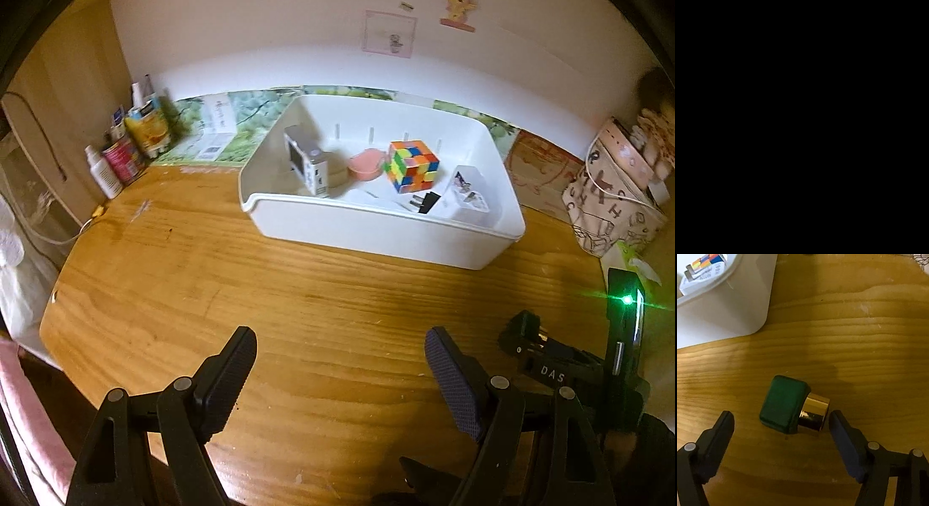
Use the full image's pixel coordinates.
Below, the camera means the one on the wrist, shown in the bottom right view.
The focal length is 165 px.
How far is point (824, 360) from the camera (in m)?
0.16
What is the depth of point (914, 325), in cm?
13.3
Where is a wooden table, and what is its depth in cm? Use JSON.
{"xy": [871, 368], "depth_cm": 13.9}
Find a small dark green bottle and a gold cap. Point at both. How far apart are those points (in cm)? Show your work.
Small dark green bottle: at (784, 407), depth ~ 10.3 cm
Gold cap: at (815, 413), depth ~ 10.1 cm
Offset across the image ~ 2.0 cm
Depth offset = 10.3 - 10.1 = 0.2 cm
Straight-line distance = sqrt(offset across the image**2 + depth offset**2) = sqrt(2.0**2 + 0.2**2) = 2.0 cm
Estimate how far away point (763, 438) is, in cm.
15.2
